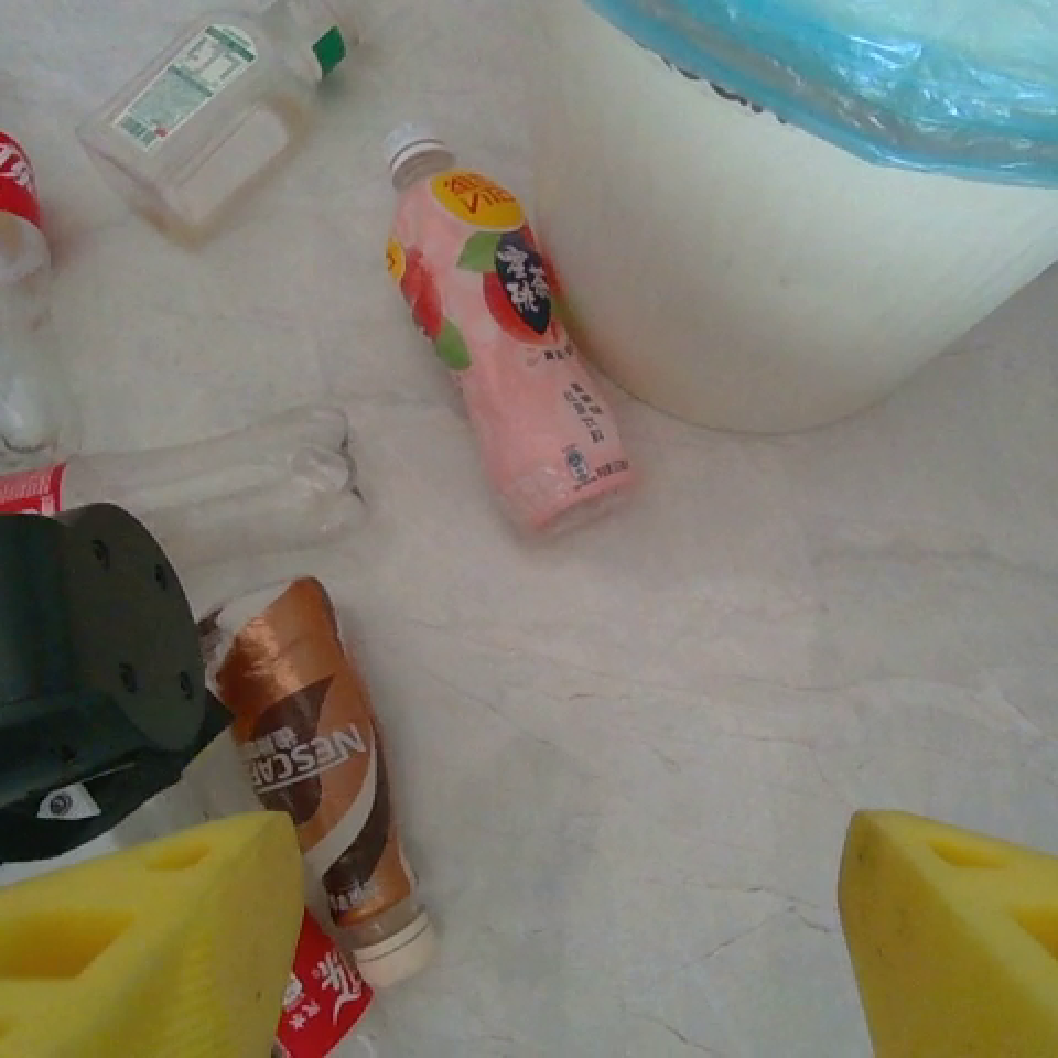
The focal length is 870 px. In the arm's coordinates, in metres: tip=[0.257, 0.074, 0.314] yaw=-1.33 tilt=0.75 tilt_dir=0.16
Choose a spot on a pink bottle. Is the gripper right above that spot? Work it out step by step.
Pink bottle: at (468, 265)
Going straight down, the gripper lands at: (517, 808)
Gap right in the picture ≈ -0.025 m
Gap up in the picture ≈ 0.229 m
Picture right, in the arm's axes = (cos(yaw), sin(yaw)) = (cos(-1.33), sin(-1.33)) = (0.238, -0.971)
Picture up, in the arm's axes = (-sin(yaw), cos(yaw)) = (0.971, 0.238)
Move = gap right * picture right + gap up * picture up = -0.025 * (0.238, -0.971) + 0.229 * (0.971, 0.238) = (0.216, 0.079) m
Target = tip + move = (0.257, 0.074) + (0.216, 0.079) = (0.473, 0.153) m
Length of the move = sqrt(0.216^2 + 0.079^2) = 0.230 m
Lined up (within 0.02 m)? 0.230 >= 0.02, so no
